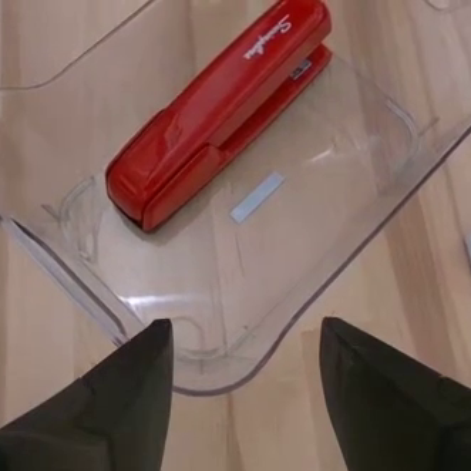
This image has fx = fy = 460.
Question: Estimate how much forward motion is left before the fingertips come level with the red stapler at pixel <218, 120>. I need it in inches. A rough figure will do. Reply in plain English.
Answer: The gripper's remaining advance to be level with the red stapler at pixel <218, 120> is 7 inches.

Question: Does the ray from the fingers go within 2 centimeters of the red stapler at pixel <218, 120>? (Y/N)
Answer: N

